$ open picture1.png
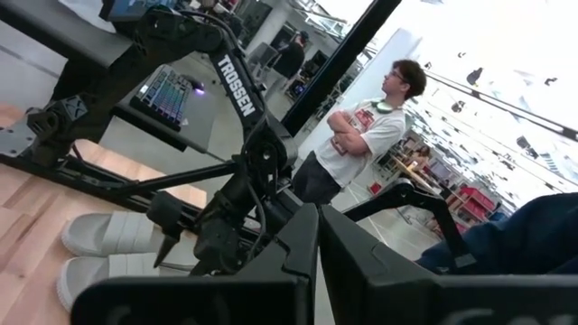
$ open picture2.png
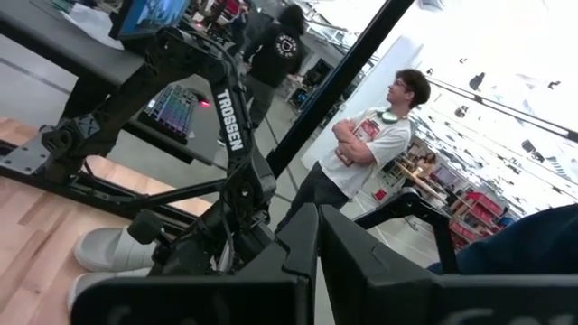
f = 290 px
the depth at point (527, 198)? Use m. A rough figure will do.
3.8
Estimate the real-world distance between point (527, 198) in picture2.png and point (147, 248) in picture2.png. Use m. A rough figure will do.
4.6
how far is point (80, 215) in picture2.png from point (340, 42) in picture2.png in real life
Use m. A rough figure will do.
4.6
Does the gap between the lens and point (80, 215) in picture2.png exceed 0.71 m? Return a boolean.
false
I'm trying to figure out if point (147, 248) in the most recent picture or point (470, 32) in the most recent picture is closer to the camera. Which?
point (147, 248) in the most recent picture
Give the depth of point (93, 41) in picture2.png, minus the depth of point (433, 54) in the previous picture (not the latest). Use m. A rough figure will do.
-3.0
